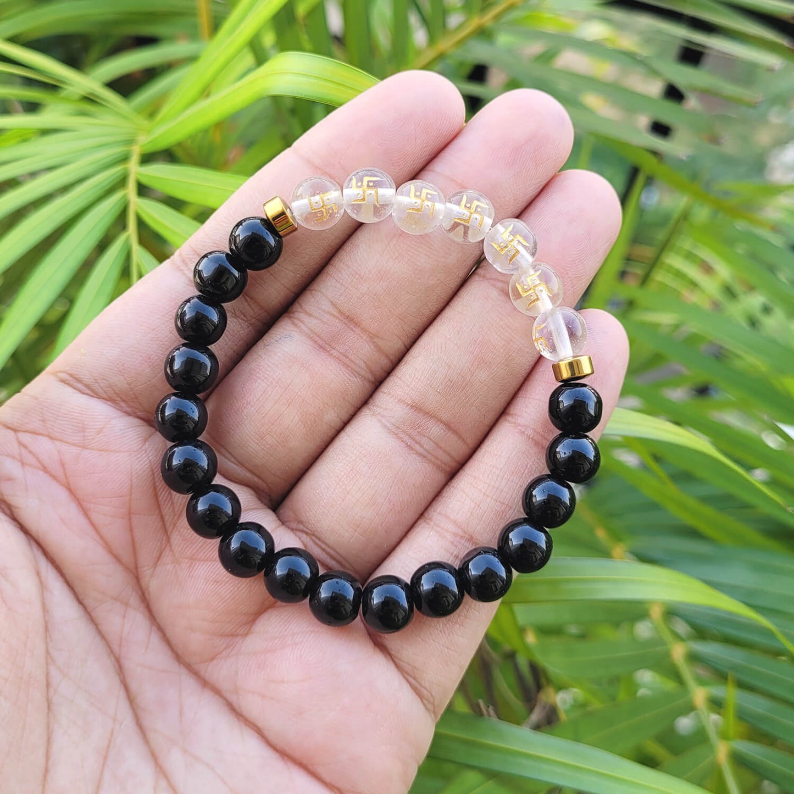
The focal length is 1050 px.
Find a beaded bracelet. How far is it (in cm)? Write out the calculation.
Location: (203, 375)
Edges: (358, 171), (396, 629)
Apparent size = sqrt((396 - 358)**2 + (629 - 171)**2) = 460 px
Physical size ~ 6.8 cm
Depth = focal length * physical size / apparent size = 1050 * 6.8 / 460 = 15.5 cm
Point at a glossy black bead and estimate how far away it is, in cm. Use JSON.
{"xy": [436, 589], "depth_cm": 15.0}
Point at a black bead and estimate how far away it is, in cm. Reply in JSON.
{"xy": [387, 604], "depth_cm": 14.9}
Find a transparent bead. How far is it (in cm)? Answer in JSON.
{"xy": [510, 245], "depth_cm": 16.1}
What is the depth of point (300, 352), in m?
0.161
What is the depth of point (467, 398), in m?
0.161
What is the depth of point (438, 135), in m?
0.161
